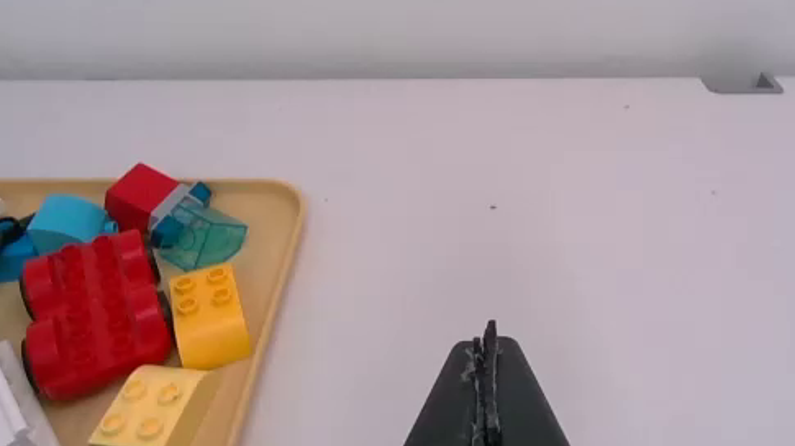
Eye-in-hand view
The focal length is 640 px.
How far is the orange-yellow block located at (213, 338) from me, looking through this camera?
30.9 centimeters

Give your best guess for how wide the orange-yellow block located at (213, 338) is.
3.2 centimeters

